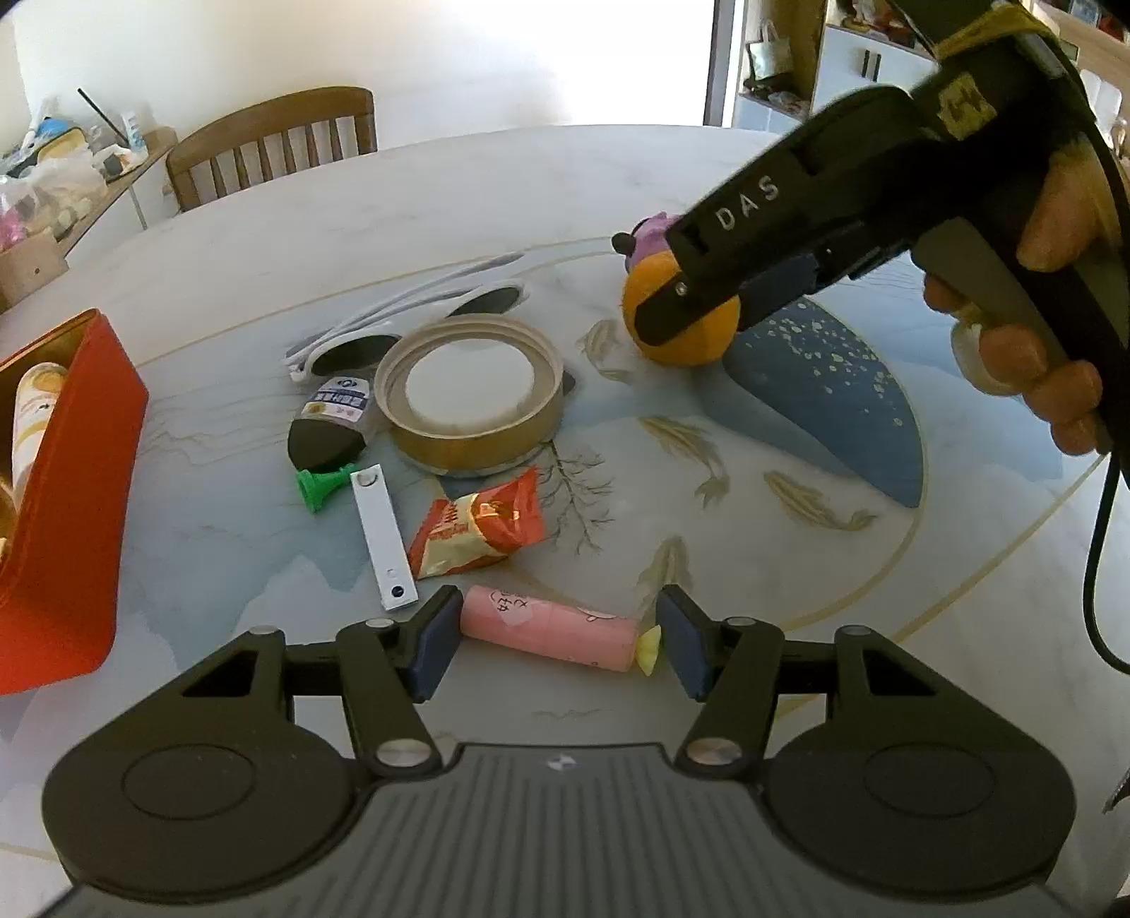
Pushing the red snack packet near (477, 530) away from the orange near (704, 342): left or right, camera view?
left
In the picture, if the red snack packet near (477, 530) slid a little to the left, would the sideways gap between the red snack packet near (477, 530) and the orange near (704, 342) widen?
yes
